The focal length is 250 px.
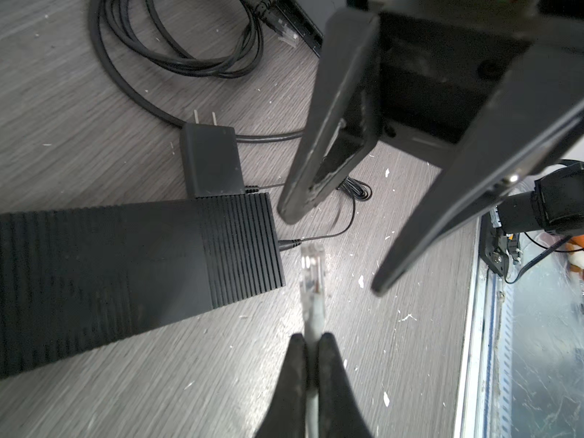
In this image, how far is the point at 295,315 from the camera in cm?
20.7

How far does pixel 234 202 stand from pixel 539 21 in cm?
16.1

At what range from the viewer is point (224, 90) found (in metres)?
0.214

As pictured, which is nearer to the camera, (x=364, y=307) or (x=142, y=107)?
(x=142, y=107)

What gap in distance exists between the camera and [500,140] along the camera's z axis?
6.3cm

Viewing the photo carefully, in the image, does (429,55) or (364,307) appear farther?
(364,307)

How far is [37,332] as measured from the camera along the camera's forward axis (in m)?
0.117

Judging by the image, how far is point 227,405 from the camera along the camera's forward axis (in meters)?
0.172

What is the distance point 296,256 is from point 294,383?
14.7 centimetres

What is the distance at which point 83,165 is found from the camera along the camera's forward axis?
0.158m

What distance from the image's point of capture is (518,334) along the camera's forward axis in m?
0.395

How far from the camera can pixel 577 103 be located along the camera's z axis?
0.055 metres

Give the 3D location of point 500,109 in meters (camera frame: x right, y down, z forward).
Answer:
(0.058, -0.028, 0.063)

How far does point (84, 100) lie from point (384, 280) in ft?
0.670

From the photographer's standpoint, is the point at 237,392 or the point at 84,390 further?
the point at 237,392

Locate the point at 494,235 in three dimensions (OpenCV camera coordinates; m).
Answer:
(0.353, 0.028, 0.403)

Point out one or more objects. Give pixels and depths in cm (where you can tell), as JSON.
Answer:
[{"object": "grey cable", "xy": [314, 318]}, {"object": "black switch", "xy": [103, 284], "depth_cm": 13.1}]

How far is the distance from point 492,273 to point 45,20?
58.4 cm
